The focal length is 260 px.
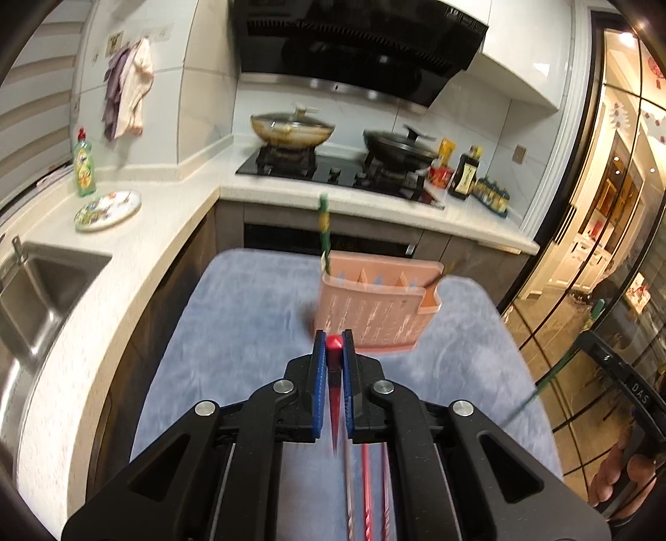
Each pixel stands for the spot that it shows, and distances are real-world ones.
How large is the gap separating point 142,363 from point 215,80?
927 mm

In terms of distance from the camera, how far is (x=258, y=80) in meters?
0.896

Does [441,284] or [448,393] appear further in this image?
[441,284]

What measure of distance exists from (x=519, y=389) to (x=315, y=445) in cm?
40.4

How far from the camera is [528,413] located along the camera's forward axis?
32.2 cm

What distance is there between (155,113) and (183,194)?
11.20 inches

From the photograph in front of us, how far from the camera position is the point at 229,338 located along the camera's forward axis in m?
0.376

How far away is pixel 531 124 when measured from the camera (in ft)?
2.835

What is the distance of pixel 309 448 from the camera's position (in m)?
0.266

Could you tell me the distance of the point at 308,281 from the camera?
521mm

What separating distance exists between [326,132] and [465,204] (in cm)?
70.8

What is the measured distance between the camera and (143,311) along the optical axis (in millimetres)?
356

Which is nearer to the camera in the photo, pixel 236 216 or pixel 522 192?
pixel 236 216

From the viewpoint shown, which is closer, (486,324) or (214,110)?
(486,324)

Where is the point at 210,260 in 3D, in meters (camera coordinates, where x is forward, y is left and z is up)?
(0.749, 0.393, 0.030)

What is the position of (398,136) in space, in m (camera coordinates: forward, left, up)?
(0.893, -0.256, 0.529)

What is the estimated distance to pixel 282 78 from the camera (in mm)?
888

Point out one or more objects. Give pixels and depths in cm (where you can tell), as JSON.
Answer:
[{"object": "pink slotted utensil holder", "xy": [375, 310], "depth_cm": 34.2}, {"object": "white counter", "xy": [167, 217], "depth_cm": 48.9}, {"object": "patterned plate", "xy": [107, 210]}, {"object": "blue mat", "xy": [250, 316], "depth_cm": 41.9}, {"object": "steel sink", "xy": [38, 300]}, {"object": "red chopstick", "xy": [334, 375]}]
